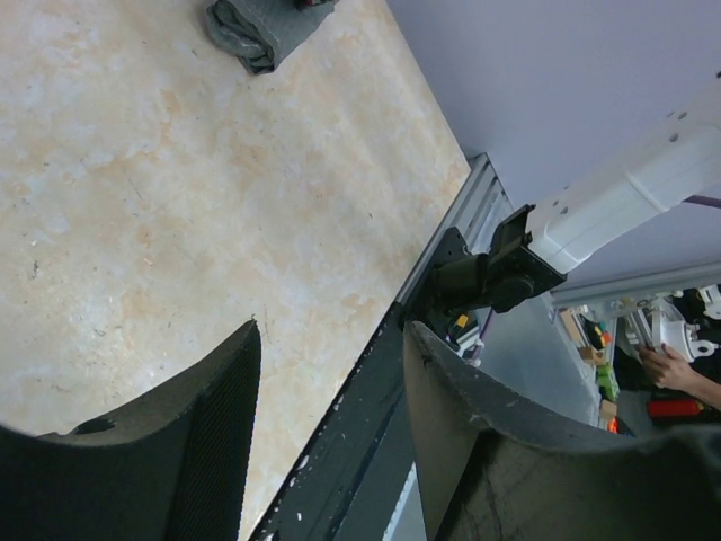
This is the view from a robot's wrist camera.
deeper of point (11,70) and point (630,223) = Point (630,223)
point (304,517) z distance from camera = 377mm
point (86,287) or point (571,221) farther away = Point (571,221)
3D dist point (630,223) to point (11,70) = 475mm
